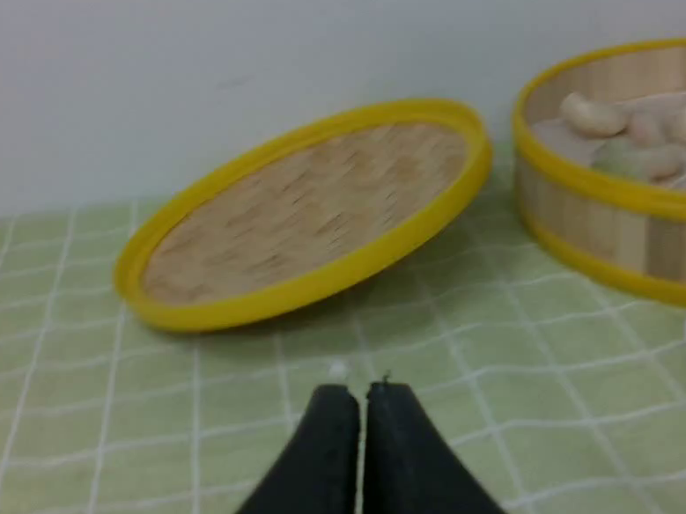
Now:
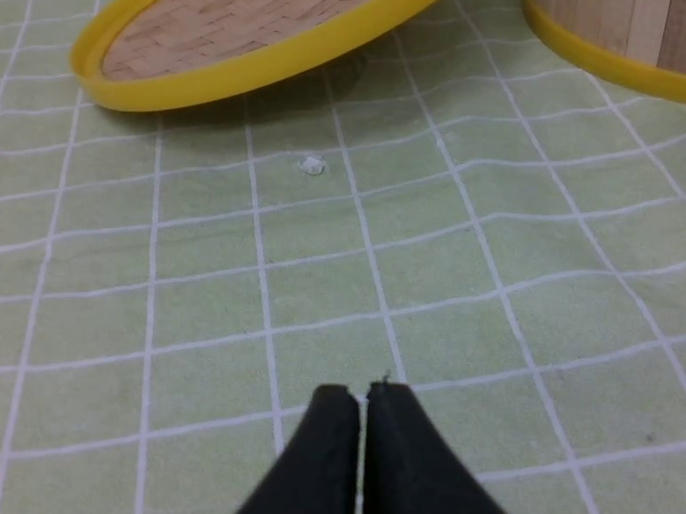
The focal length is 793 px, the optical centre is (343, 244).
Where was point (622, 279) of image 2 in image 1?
[634, 484]
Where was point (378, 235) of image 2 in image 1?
hidden
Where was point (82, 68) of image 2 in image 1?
[124, 286]
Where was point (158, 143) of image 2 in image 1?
[195, 353]
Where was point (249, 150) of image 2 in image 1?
[280, 359]
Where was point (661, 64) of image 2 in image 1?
[650, 272]
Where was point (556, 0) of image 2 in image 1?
[551, 214]
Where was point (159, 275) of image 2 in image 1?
[203, 484]
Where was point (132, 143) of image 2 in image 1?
[172, 352]
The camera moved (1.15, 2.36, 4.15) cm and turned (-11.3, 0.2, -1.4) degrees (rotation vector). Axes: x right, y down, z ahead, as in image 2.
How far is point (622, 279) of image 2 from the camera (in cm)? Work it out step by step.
Same point in image 1: (634, 484)
Lens distortion: small
With the camera's turn undone = (634, 484) rotated by (11.3, -0.2, 1.4) degrees = (616, 327)
Parallax in y = 327 − 279 = 48 px
Pixels from centre = 327 − 244 = 83 px
Depth = (focal length × move down − pixels from centre × move ahead) / parallax = (793 × 2.36 − 83 × 4.15) / 48 = (1871.48 − 344.45) / 48 = 1527.03 / 48 = 31.8 cm
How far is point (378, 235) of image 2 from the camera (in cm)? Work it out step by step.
Same point in image 1: hidden, so can't triangulate
Estimated depth ≈ 35.3 cm
